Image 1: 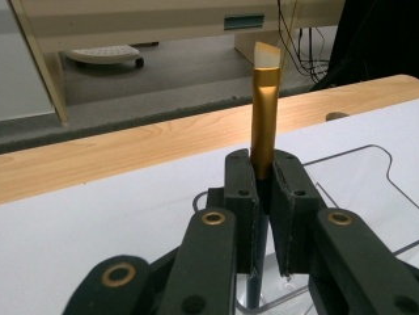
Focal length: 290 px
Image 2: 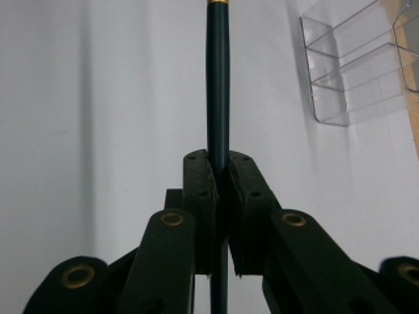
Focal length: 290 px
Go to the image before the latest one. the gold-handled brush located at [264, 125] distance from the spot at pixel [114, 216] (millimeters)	199
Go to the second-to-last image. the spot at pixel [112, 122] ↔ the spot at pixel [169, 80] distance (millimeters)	468
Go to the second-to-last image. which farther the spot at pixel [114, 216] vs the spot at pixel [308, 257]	spot at pixel [114, 216]
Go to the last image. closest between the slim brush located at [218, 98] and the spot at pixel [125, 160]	slim brush located at [218, 98]
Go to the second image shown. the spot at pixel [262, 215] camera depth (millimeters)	74
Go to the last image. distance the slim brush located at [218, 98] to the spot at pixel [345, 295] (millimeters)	55
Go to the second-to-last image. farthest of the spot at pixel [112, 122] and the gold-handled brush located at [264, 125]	spot at pixel [112, 122]
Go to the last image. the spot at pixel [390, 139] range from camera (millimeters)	369
